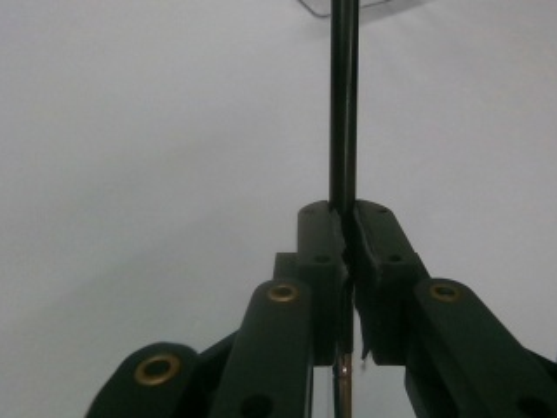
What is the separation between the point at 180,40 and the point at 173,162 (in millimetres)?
113

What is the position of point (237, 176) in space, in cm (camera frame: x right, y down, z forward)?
(-2.3, -1.8, 21.9)

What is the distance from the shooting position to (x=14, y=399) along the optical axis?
151 millimetres

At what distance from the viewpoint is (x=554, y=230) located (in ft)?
0.74

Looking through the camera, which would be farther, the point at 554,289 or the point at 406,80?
the point at 406,80

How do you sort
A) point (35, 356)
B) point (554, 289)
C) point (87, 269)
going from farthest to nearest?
point (554, 289) > point (87, 269) > point (35, 356)

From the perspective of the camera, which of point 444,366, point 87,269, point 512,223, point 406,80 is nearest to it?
point 444,366

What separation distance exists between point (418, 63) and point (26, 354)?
1.036ft

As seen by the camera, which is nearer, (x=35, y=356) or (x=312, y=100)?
(x=35, y=356)

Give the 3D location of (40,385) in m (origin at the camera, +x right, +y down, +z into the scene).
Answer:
(-0.092, 0.069, 0.154)

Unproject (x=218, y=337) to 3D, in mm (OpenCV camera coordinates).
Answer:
(-26, 57, 170)

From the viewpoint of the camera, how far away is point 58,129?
8.75 inches

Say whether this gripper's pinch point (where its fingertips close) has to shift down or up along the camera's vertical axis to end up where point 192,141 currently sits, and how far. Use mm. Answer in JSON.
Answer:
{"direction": "up", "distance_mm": 48}

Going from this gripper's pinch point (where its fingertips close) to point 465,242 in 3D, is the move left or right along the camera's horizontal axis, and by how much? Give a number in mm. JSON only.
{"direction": "right", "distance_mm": 91}

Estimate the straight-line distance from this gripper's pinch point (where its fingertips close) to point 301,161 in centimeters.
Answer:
12.5

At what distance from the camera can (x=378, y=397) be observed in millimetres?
163

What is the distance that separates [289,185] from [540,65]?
283 millimetres

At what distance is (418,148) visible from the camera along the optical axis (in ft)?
0.82

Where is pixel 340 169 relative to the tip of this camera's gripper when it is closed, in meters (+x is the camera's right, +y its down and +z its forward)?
(-0.004, -0.016, -0.029)

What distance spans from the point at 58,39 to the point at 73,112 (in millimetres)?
71

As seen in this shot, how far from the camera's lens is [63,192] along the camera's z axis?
20.1 centimetres

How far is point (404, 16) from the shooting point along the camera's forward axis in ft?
1.12

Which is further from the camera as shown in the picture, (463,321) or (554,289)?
(554,289)

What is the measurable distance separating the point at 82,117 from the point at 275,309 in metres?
0.21

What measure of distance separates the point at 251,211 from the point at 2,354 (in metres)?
0.12

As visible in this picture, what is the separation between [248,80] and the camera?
0.869ft

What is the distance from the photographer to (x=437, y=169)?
9.54 inches
